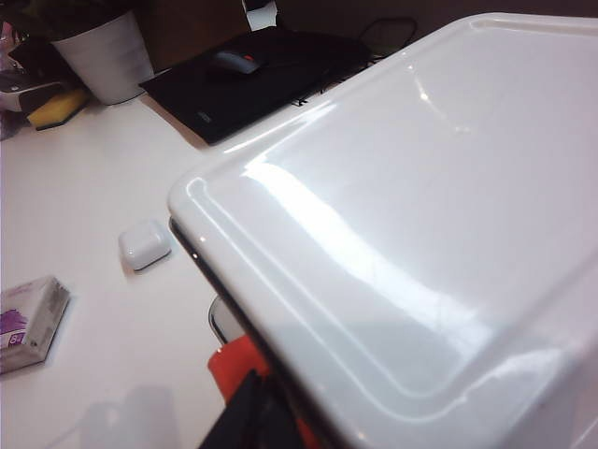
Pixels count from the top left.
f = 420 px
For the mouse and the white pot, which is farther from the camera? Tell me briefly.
the white pot
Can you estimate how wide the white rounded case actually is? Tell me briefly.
I'd estimate 4.3 cm.
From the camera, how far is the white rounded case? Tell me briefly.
Maybe 38.5 cm.
